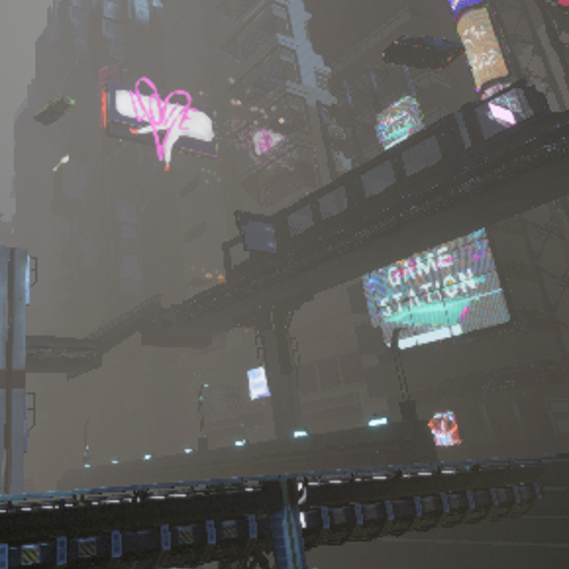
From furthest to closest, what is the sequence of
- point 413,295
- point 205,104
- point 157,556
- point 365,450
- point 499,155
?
1. point 205,104
2. point 413,295
3. point 365,450
4. point 499,155
5. point 157,556

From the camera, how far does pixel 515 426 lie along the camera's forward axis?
129ft

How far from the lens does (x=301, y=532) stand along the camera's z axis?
18.6 meters

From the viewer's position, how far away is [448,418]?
42.5 meters

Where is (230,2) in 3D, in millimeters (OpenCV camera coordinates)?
(-6532, -33902, 72391)

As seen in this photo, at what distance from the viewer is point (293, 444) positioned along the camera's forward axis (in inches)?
1492

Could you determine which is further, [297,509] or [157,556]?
[297,509]

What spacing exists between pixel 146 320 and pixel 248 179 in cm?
2597

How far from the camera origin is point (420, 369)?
44141 millimetres

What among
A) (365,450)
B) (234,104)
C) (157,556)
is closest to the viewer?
(157,556)

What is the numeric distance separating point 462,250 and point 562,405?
998cm

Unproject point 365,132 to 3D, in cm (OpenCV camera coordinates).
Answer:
(580, -1170, 4872)

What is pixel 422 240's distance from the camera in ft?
118

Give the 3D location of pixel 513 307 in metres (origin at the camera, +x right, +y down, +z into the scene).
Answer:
(12.53, 0.98, 39.76)

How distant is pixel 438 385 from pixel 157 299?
1994 centimetres

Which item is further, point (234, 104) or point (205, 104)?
point (205, 104)

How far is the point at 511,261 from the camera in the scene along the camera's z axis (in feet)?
137

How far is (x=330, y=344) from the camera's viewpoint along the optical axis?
56.1 metres

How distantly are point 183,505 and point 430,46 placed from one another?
2707cm

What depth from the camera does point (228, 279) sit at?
43161 millimetres

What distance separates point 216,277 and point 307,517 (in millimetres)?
51435

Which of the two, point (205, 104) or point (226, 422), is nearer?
point (226, 422)

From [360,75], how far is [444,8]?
322 inches
